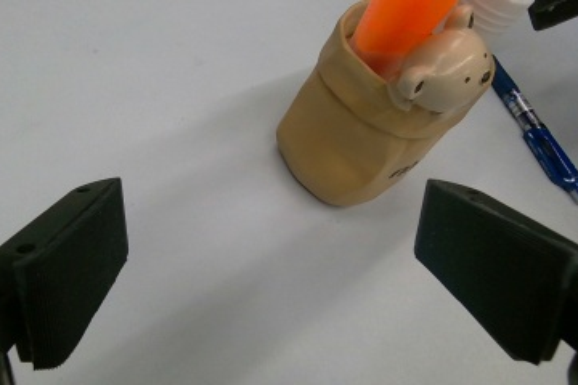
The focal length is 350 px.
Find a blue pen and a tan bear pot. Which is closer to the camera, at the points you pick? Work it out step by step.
Blue pen: pixel (562, 172), depth ≈ 23.5 cm
Tan bear pot: pixel (363, 124), depth ≈ 14.5 cm
Comparison: 14.5 < 23.5
Answer: tan bear pot
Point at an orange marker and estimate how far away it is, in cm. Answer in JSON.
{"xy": [398, 21], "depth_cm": 12.0}
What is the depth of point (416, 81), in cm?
11.0
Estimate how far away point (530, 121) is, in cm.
25.5
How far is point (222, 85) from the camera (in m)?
0.22
